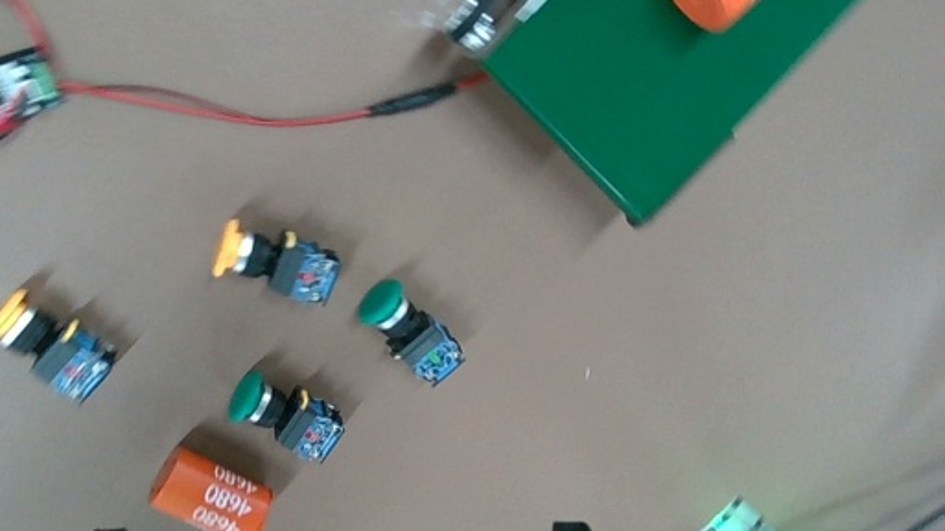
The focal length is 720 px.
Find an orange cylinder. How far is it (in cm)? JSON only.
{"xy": [212, 496], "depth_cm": 50.2}
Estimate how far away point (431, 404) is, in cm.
55.1
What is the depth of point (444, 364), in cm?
50.8
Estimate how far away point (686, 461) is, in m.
0.612
